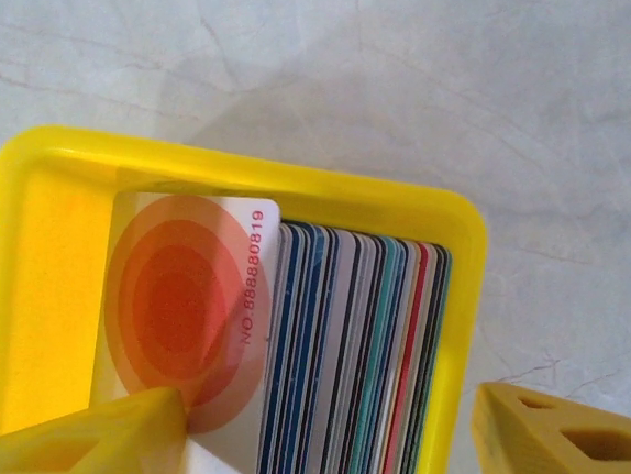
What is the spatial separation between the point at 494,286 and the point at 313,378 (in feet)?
0.238

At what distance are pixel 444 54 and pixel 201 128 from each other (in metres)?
0.073

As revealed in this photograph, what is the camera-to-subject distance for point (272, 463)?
0.090m

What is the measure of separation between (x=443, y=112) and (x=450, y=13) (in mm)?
29

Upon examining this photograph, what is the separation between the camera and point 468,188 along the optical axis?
0.130 meters

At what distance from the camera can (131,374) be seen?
0.301ft

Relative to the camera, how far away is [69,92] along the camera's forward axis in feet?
0.370

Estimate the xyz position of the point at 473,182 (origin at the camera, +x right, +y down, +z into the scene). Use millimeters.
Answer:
(48, -17, 131)

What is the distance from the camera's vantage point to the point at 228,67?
11.8 centimetres

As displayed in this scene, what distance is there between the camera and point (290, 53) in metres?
0.120

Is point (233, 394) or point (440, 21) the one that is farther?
point (440, 21)

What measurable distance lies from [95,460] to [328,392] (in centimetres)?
4.6

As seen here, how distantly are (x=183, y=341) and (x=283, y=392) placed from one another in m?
0.023

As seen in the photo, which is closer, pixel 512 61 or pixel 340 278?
pixel 340 278

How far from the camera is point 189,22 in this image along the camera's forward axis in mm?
116

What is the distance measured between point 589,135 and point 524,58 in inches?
1.28

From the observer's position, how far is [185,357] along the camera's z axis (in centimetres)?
9.0

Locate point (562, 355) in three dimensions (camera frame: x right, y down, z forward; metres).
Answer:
(0.082, 0.039, 0.140)

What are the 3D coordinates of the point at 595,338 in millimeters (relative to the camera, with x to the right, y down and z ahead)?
(94, 34, 142)

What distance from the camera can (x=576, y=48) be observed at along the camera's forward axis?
0.435ft

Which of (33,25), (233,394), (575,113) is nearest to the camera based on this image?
(233,394)

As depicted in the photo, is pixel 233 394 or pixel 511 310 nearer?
pixel 233 394

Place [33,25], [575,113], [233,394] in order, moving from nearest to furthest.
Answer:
[233,394], [33,25], [575,113]
